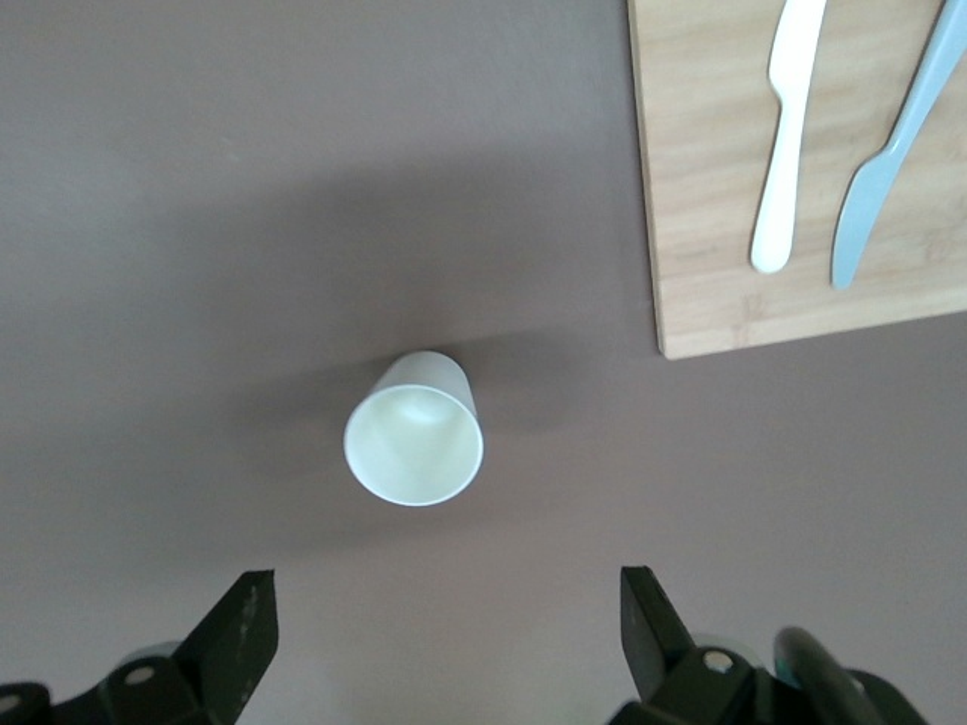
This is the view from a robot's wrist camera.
Question: Break down the path from the hand to the wooden cutting board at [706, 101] into its three gripper-frame parts. Report lengths in mm. Format: JSON Count right and up and forward as positive.
Answer: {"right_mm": 134, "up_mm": 185, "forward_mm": 178}

Question: gripper to the cup: go left or go right? Format: JSON
Answer: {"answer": "left"}

Question: How far away along the pointing direction is the cup from the gripper fingertips (mm)? Format: JSON
Answer: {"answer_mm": 220}

